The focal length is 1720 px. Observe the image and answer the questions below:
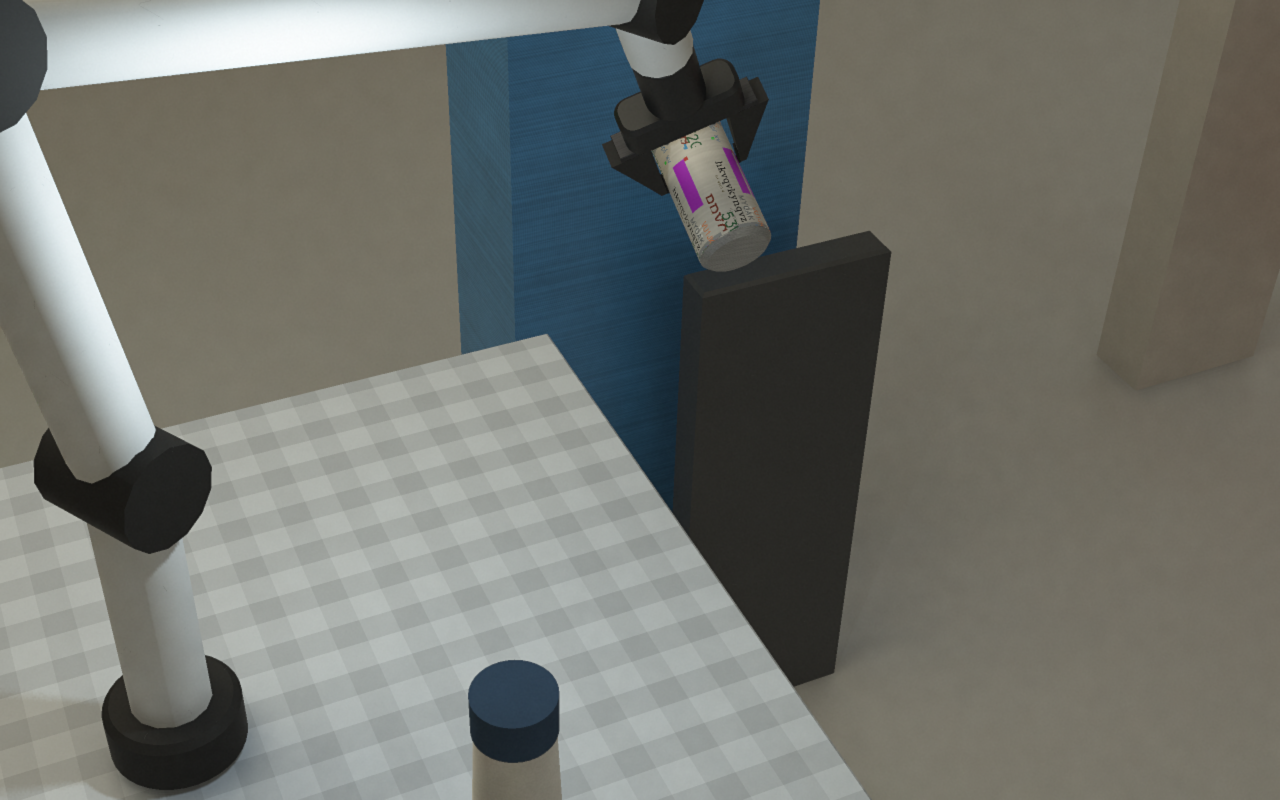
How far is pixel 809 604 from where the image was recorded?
2.147 m

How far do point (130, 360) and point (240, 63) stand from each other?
210.9cm

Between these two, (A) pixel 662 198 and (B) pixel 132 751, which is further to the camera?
(A) pixel 662 198

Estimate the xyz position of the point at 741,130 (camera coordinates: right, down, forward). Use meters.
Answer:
(0.069, -0.183, 1.171)

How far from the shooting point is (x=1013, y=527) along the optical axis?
249.2 cm

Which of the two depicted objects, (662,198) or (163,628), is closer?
(163,628)

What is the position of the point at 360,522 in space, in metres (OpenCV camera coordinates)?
(-0.174, 0.076, 1.073)

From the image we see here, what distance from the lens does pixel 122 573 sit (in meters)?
0.825

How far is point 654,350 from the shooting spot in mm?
1951

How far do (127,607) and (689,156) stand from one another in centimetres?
53.3

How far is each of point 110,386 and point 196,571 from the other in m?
0.304

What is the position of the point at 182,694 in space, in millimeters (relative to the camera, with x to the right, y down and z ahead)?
(-235, 151, 884)

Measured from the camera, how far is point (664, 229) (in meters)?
1.854

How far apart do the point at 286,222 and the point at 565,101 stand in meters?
1.489

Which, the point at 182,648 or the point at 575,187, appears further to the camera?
the point at 575,187

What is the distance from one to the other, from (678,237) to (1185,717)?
94.7cm

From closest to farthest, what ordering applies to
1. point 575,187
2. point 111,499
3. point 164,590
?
point 111,499 → point 164,590 → point 575,187

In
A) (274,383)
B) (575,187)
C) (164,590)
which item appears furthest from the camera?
(274,383)

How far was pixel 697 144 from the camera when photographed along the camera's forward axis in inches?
47.31

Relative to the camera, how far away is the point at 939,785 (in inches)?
83.38

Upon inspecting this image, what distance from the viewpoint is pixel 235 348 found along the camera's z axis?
109.68 inches

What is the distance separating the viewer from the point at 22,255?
0.688 m

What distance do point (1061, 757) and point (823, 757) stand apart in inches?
52.00
